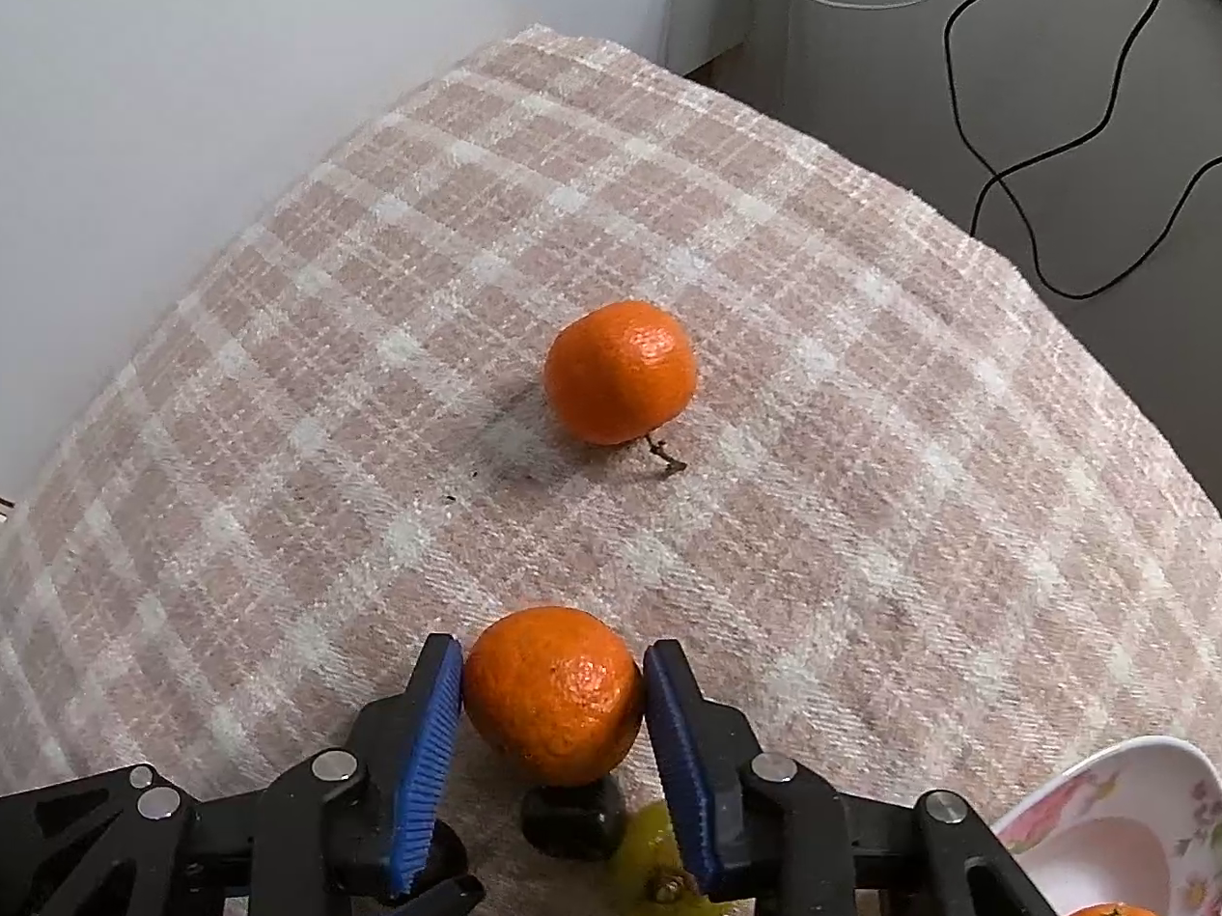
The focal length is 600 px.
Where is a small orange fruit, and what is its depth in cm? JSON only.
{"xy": [620, 371], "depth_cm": 13.1}
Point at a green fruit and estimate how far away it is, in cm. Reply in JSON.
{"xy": [657, 898], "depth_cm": 9.9}
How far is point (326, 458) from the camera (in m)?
0.166
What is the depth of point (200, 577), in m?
0.159
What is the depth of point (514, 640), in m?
0.115
